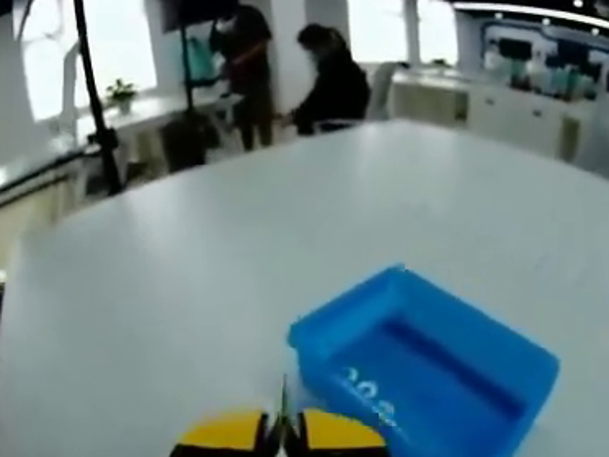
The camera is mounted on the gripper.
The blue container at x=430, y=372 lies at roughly 0.253 m from the camera.
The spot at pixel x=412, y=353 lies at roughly 0.274 m from the camera.
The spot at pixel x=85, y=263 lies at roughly 0.429 m from the camera.
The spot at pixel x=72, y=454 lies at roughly 0.180 m from the camera.
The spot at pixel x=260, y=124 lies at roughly 2.580 m from the camera.
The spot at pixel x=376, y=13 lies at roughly 4.405 m from the camera.
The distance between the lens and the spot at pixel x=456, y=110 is 3.367 m.
